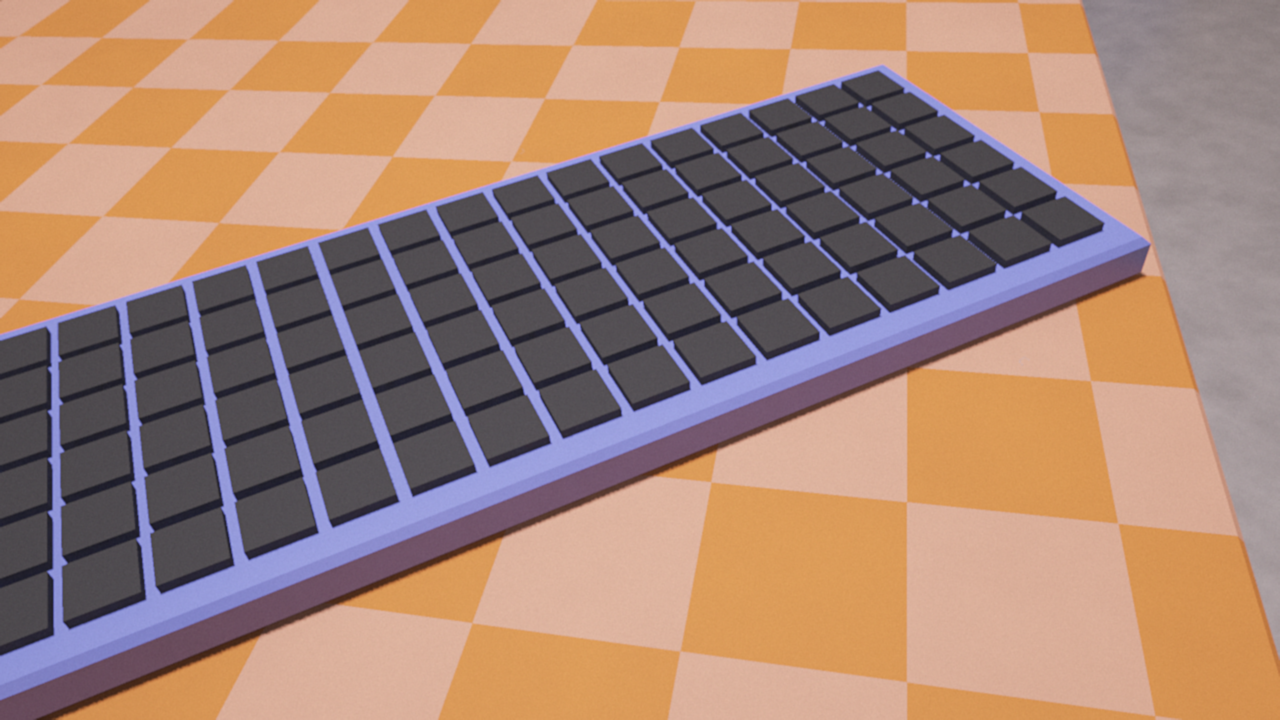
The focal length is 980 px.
distance camera the keyboard at (x=493, y=364)
Answer: ~25.6 cm
Depth-wise, the point at (x=382, y=137) or the point at (x=670, y=338): which comes first?
Answer: the point at (x=670, y=338)
Distance from the point at (x=670, y=338) to the keyboard at (x=493, y=364)?
Answer: ~4.7 cm
How far into the scene is the point at (x=51, y=607), counting from the camera?
Answer: ~21.3 cm
